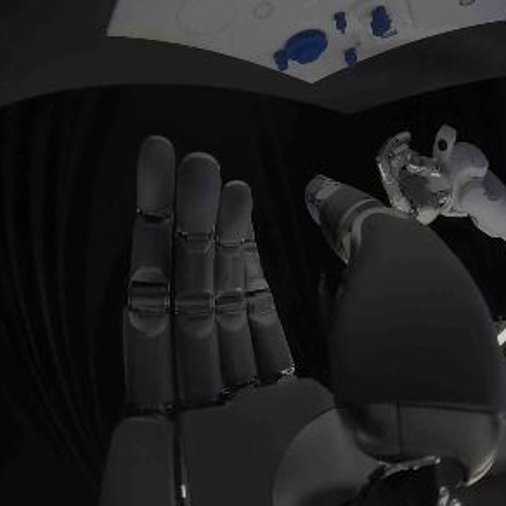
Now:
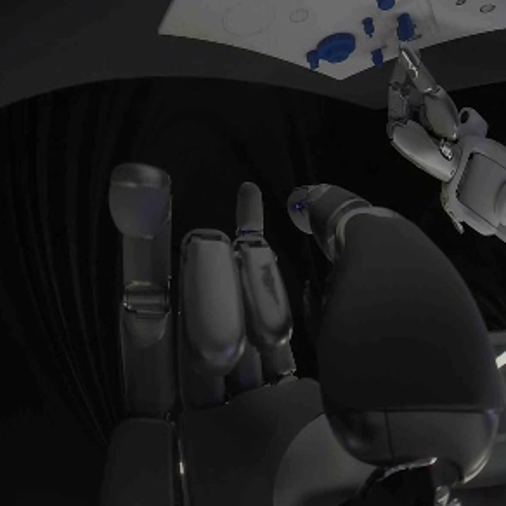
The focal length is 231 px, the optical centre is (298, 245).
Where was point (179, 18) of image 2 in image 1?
[129, 15]
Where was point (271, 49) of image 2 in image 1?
[234, 49]
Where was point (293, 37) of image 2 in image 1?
[258, 35]
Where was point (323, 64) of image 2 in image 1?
[292, 66]
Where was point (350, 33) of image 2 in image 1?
[321, 30]
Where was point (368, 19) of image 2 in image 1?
[340, 14]
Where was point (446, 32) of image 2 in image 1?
[423, 27]
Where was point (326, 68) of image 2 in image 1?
[296, 70]
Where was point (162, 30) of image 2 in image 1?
[110, 31]
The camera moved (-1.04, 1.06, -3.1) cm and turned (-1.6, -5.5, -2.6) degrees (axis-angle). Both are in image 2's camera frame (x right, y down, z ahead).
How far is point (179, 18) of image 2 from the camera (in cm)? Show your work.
Match in image 1: (129, 15)
Lens distortion: too large to triangulate
Depth by eye ≈ 17.9 cm
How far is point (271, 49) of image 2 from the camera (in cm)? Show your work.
Match in image 1: (234, 49)
Lens distortion: too large to triangulate
Depth by eye ≈ 29.6 cm
